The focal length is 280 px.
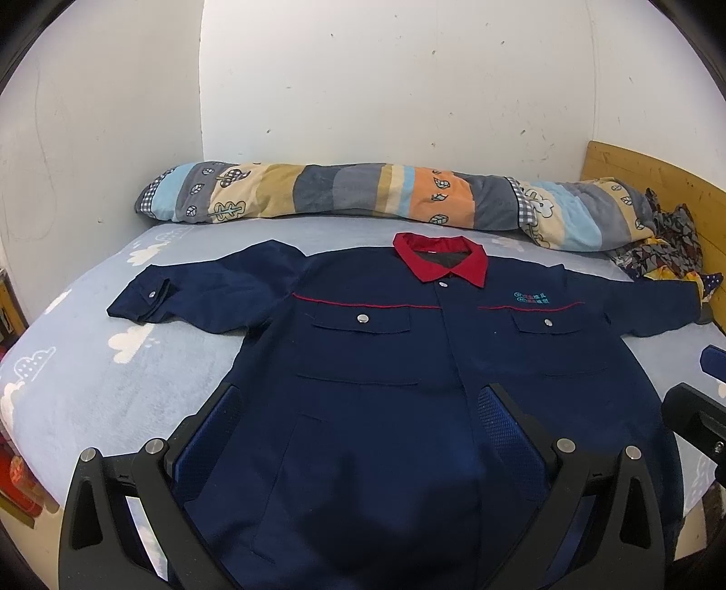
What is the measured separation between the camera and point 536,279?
0.454 m

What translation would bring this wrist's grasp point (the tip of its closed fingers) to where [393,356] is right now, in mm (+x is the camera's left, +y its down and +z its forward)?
(-36, 24, 177)

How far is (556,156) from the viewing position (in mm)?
1002

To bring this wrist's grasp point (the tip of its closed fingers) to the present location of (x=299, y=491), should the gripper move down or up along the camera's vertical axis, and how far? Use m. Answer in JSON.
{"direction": "down", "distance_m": 0.113}

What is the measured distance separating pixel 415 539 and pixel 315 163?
1313mm

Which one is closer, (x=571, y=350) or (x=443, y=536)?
(x=443, y=536)

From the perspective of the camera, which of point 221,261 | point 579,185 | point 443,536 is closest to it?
point 443,536

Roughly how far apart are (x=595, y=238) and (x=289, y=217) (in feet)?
2.963

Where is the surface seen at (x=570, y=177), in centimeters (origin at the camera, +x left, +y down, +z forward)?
(-109.8, -66.4, 104.6)

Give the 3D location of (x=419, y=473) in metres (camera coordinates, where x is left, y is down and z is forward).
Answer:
(-0.048, 0.139, 0.196)

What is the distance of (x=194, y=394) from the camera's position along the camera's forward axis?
0.261 m

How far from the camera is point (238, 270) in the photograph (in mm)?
475

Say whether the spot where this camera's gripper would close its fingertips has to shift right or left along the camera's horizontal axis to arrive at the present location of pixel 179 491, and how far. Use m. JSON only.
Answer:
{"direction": "left", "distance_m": 0.052}

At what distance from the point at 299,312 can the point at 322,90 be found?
1.111 meters

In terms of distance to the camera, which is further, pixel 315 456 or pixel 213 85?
pixel 213 85

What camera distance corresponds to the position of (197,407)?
0.809ft

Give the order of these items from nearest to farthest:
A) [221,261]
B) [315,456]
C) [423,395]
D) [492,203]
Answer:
[315,456], [423,395], [221,261], [492,203]

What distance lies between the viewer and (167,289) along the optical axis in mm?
399

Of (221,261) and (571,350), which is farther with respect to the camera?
(221,261)

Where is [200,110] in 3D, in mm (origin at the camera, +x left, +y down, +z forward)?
(798, -965, 962)

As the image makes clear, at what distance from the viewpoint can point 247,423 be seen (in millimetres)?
228

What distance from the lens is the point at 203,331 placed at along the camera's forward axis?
0.350 m

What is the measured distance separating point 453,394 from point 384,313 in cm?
14.8

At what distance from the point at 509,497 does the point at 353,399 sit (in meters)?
0.175

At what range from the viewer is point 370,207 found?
0.709 m

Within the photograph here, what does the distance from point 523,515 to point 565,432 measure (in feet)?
0.351

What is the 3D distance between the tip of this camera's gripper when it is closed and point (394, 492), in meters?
0.128
